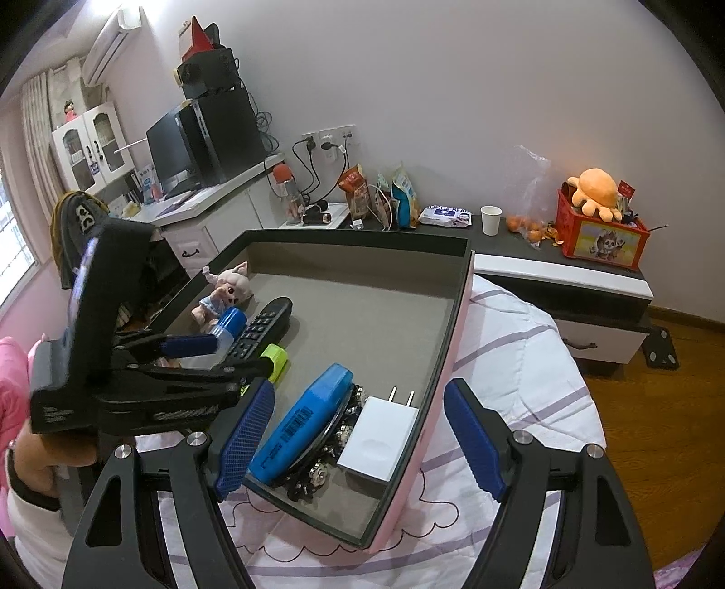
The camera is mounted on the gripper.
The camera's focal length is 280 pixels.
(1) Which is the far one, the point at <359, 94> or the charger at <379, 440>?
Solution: The point at <359, 94>
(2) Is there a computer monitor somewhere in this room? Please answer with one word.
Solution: Yes
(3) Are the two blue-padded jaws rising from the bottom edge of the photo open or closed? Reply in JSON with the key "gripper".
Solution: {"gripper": "open"}
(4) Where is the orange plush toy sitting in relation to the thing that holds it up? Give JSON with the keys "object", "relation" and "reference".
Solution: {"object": "orange plush toy", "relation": "on", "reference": "red box"}
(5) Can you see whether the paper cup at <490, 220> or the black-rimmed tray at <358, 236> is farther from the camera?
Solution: The paper cup
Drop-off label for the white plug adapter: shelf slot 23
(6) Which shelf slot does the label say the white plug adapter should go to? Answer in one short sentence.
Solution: The white plug adapter should go to shelf slot 23.
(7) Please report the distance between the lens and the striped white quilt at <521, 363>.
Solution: Approx. 185 millimeters
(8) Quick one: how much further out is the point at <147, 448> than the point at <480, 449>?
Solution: Approx. 113 millimeters
